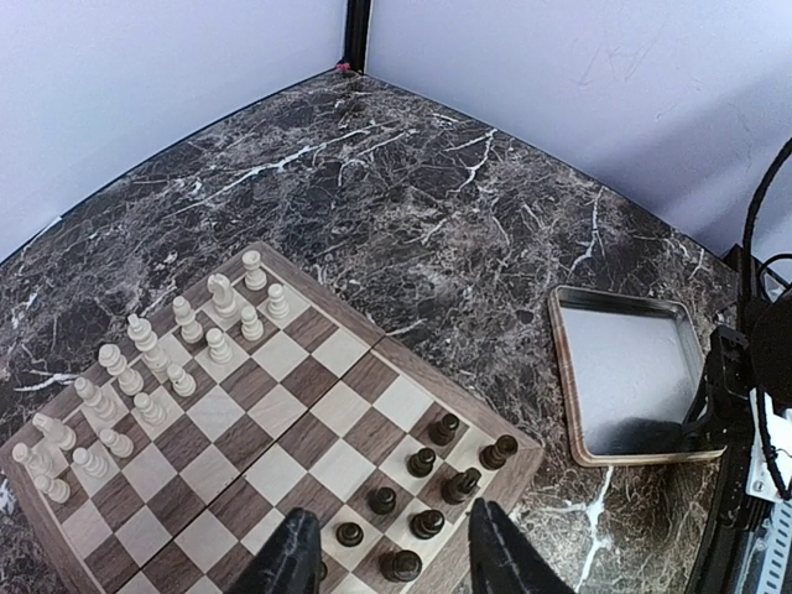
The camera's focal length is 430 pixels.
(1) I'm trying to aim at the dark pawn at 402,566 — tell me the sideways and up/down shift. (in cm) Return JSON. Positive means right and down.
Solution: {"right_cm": 0.7, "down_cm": 13.0}
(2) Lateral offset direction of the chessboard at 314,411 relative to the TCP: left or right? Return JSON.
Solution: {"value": "left"}
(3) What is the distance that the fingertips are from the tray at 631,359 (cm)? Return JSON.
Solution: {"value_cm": 34.0}
